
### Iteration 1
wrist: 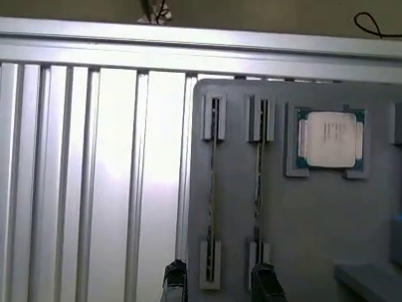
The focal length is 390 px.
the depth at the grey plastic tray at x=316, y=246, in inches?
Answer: 12.1

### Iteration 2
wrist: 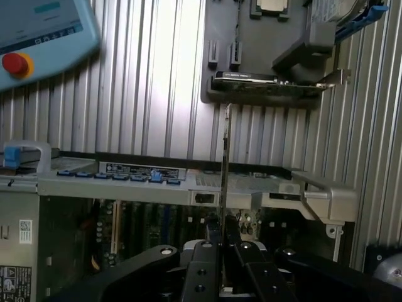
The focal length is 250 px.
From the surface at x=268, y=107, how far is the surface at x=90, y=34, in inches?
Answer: 12.0
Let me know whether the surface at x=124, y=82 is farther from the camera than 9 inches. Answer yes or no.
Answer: yes
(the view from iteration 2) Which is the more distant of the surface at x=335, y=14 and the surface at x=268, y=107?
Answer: surface at x=268, y=107

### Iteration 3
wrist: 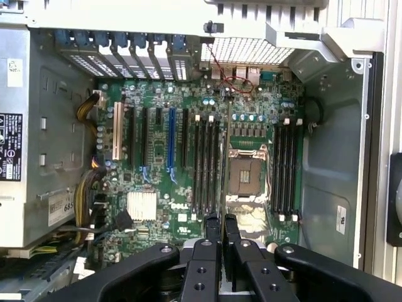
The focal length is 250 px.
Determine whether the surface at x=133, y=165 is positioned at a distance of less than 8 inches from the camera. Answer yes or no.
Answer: no
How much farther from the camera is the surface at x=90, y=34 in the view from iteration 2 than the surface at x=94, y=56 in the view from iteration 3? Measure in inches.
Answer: 3.1
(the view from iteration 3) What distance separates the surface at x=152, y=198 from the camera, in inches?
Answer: 15.0

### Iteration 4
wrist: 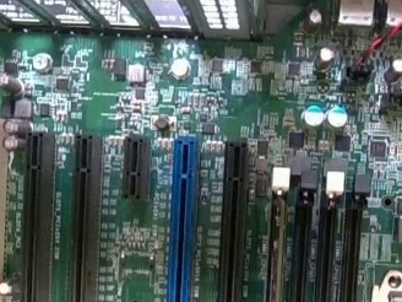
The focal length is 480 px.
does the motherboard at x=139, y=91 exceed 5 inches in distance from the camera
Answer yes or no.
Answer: yes
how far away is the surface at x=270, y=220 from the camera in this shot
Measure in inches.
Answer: 7.7
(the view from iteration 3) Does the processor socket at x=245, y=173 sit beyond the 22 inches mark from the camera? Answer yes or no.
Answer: no
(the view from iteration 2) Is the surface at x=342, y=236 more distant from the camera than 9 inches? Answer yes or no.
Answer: yes
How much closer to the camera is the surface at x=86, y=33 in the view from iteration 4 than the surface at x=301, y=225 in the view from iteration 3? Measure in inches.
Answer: 6.7
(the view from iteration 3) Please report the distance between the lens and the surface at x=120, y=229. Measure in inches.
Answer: 12.9
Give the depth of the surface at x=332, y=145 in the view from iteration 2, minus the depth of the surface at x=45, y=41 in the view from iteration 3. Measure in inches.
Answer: 7.1
